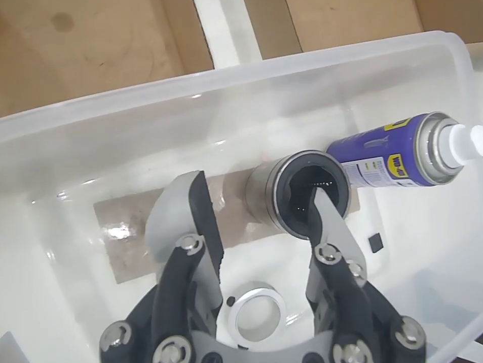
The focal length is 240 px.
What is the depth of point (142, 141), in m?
0.140
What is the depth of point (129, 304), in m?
0.175
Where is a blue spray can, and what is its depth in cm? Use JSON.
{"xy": [425, 149], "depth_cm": 13.1}
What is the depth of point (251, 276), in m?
0.204
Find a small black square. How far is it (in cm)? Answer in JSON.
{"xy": [376, 243], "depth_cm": 24.4}
